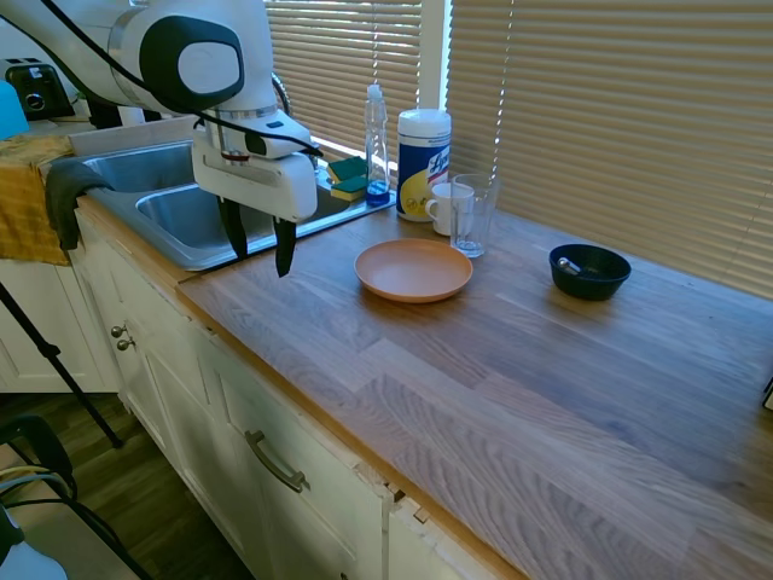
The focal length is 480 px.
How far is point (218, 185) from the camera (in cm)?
63.2
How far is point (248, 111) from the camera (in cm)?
53.3
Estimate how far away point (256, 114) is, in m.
0.538
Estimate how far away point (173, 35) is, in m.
0.423
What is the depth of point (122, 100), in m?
0.485
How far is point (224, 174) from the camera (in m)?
0.615
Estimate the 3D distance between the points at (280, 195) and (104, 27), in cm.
22.7
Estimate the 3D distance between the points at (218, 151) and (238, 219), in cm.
10.2
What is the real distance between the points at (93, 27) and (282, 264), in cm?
31.7
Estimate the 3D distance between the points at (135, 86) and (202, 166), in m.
0.190
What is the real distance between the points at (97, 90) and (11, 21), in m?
0.081
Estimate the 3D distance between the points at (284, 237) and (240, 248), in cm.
10.9
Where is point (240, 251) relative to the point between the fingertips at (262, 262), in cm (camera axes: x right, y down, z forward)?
-3.5, -1.7, 1.2
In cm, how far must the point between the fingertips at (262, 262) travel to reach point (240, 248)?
4.2
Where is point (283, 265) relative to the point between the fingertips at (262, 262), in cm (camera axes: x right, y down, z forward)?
3.7, 0.5, -3.7
